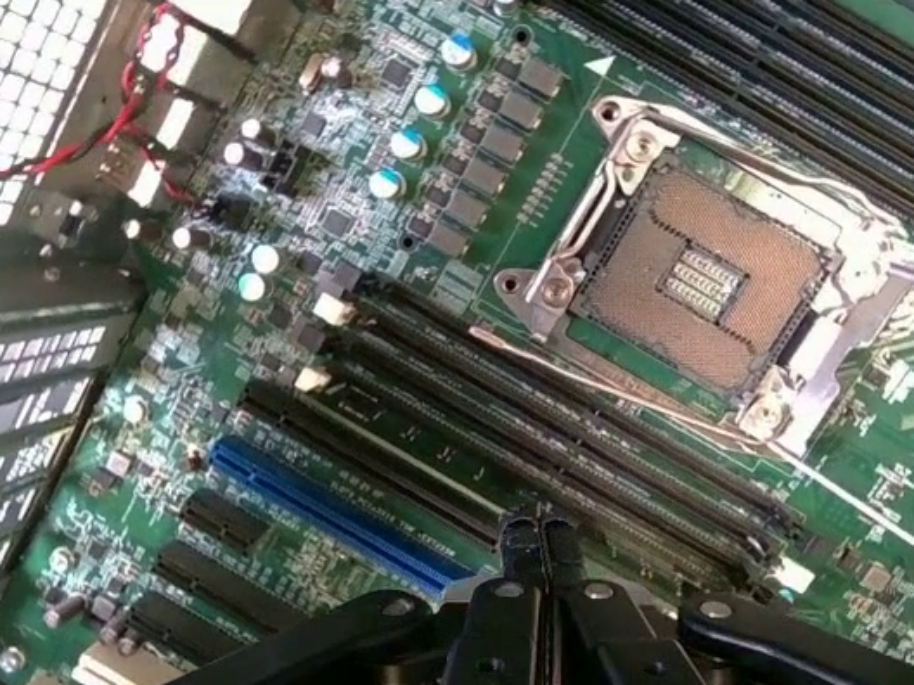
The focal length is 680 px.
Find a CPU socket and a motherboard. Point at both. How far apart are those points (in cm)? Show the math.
CPU socket: at (736, 267), depth: about 19.3 cm
Motherboard: at (501, 241), depth: about 19.9 cm
Gap across the image: about 6.7 cm
Depth gap = 19.9 - 19.3 = 0.6 cm
Straight-line distance = sqrt(gap across the image^2 + depth gap^2) = sqrt(6.7^2 + 0.6^2) = 6.7 cm
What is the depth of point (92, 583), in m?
0.223
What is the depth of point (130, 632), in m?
0.216
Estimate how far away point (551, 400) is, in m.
0.202
